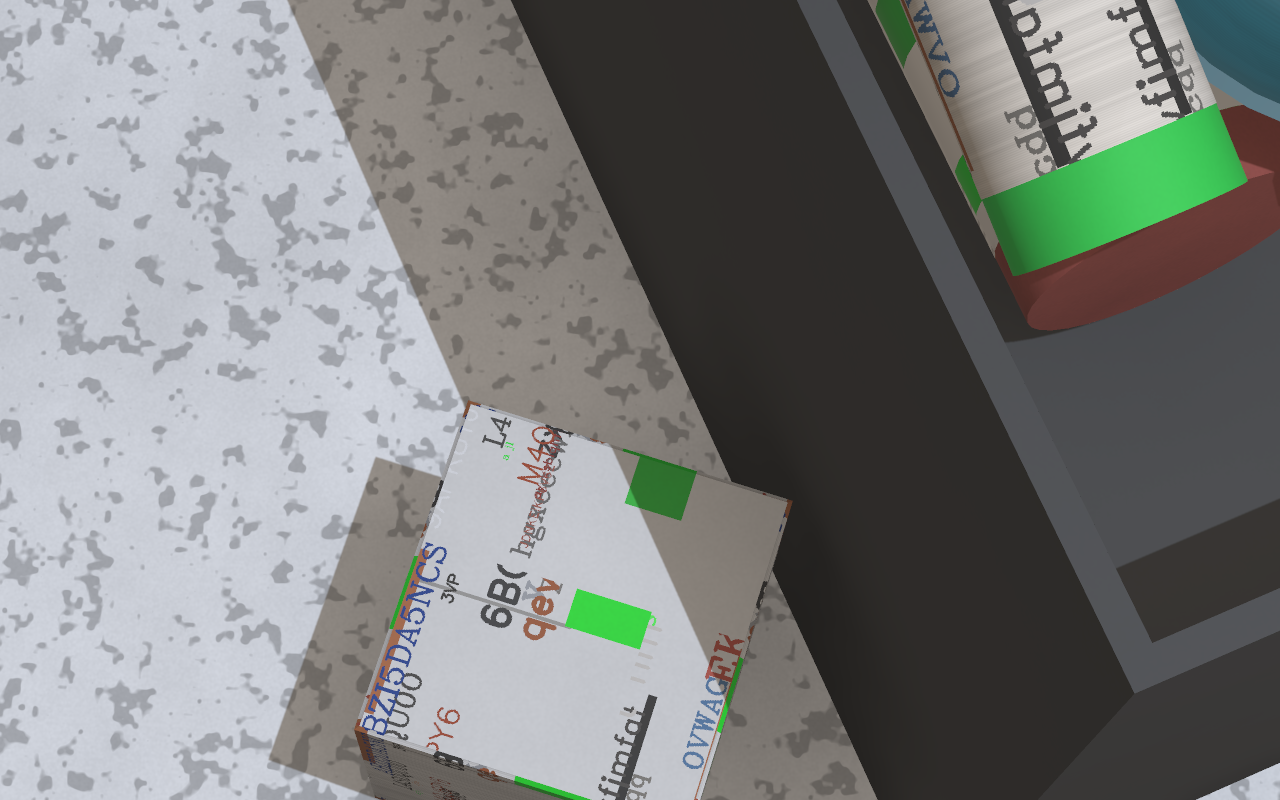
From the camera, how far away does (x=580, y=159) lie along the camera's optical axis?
25.80 inches

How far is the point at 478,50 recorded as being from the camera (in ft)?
2.172

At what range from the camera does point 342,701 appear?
619 millimetres

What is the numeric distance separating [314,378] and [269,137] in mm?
55

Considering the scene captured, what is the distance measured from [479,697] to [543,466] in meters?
0.044

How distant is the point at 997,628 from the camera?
0.459 metres

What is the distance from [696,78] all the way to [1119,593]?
0.145 metres

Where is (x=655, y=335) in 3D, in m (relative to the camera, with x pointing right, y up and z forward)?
(0.003, 0.014, 0.644)

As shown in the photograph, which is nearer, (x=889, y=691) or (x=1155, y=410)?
(x=889, y=691)

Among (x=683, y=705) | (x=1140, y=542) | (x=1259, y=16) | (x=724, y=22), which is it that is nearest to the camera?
(x=724, y=22)

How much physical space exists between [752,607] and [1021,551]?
0.130m

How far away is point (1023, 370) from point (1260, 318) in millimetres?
52

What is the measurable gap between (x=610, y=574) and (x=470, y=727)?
0.037 metres

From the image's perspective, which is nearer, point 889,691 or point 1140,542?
point 889,691

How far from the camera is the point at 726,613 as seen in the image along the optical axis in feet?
1.811

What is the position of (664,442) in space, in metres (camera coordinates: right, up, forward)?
(0.005, -0.009, 0.637)

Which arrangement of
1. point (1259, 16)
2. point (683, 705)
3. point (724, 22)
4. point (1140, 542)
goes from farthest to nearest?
point (1140, 542) > point (1259, 16) > point (683, 705) > point (724, 22)

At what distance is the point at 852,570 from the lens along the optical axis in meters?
0.549

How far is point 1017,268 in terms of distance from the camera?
547 millimetres

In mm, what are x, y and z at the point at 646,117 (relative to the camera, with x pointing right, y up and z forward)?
(1, 52, 568)

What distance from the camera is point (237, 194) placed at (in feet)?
2.135

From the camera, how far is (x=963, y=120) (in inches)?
21.40

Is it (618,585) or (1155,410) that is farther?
(1155,410)
